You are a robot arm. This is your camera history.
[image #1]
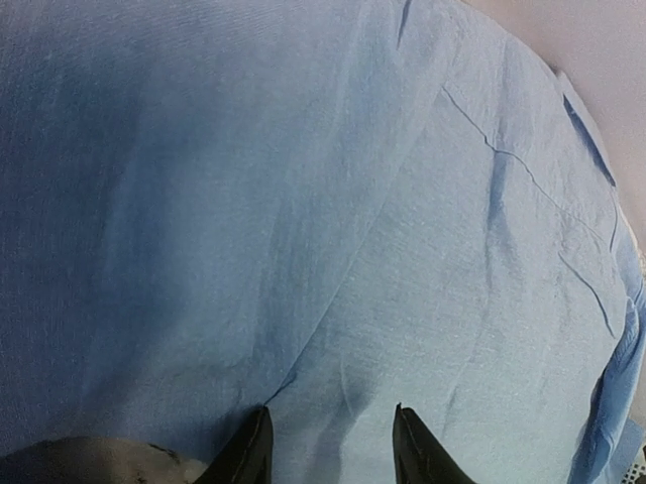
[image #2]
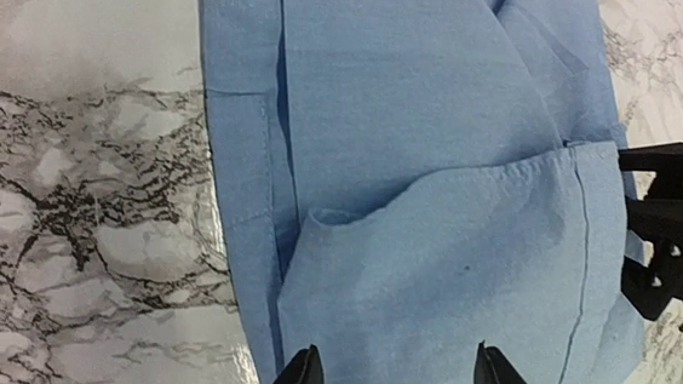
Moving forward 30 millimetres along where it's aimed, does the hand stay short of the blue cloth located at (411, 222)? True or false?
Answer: True.
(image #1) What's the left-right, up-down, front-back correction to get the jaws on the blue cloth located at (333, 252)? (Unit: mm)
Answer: 0 millimetres to the right, 39 millimetres up and 39 millimetres forward in the gripper frame.
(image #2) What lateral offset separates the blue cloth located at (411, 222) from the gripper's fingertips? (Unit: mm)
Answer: It's 5 millimetres to the right.
